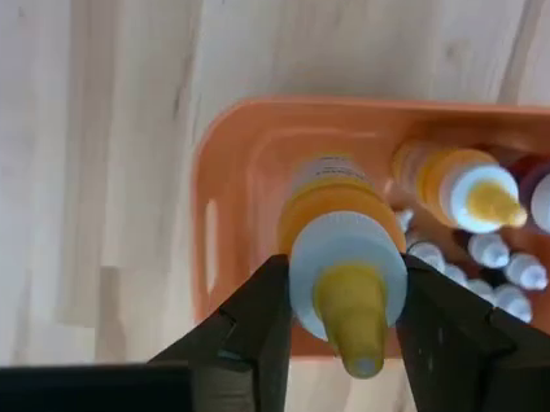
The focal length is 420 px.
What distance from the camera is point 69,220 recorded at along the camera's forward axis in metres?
0.274

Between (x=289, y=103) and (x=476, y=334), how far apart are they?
0.409ft

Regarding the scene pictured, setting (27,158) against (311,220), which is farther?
(27,158)

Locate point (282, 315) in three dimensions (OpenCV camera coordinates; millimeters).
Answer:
(1, 20, 79)

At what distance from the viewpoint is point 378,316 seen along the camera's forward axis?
82 mm

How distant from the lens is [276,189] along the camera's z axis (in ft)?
0.847

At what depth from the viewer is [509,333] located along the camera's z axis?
0.211 ft

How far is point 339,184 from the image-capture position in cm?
12.0

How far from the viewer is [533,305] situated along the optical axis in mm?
231

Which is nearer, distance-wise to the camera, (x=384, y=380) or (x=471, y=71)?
(x=471, y=71)

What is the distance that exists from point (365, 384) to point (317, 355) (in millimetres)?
84

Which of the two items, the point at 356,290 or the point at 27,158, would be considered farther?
the point at 27,158

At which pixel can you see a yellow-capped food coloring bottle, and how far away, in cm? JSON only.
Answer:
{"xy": [337, 255], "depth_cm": 9.2}

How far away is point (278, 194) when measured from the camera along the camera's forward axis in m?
0.259

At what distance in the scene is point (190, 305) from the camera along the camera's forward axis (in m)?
0.283

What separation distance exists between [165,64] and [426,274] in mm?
206

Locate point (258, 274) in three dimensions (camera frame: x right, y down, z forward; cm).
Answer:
(-0.3, 1.5, 9.4)

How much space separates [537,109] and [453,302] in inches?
5.05
